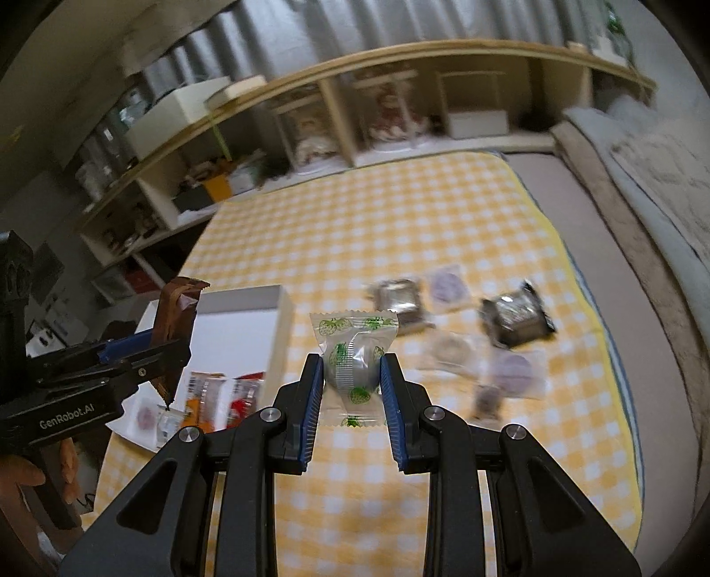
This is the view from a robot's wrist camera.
Operator: Taking the point at (470,221) as the reference, how far behind it is the point at (154,220) in depth?
Robot: Around 53.1 cm
Operator: Taking the point at (526,404) as the reference, how far behind it is the point at (446,357) in depth?
Robot: Around 7.2 cm
Operator: Taking the point at (455,114) as the reference, how far behind it is the point at (209,205) in depth?
Robot: Around 26.5 cm
Operator: Distance from camera to the point at (123,288): does it exceed 80 cm? Write 1 for yes and 0 for no.
Robot: 1
